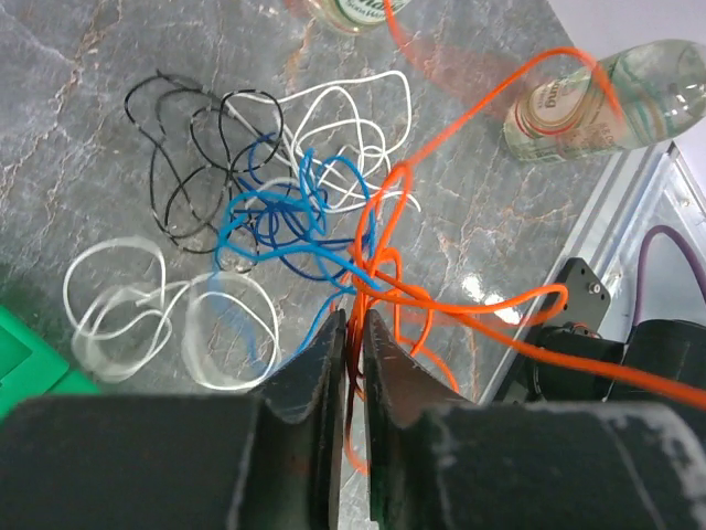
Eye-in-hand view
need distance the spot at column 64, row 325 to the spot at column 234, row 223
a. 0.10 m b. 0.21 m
a
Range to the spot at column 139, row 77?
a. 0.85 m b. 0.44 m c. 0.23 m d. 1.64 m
c
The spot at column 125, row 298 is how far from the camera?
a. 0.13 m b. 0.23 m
b
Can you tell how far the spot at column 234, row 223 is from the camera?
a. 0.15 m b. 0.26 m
b
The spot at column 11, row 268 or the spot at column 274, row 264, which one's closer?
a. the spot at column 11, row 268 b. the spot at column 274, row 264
a
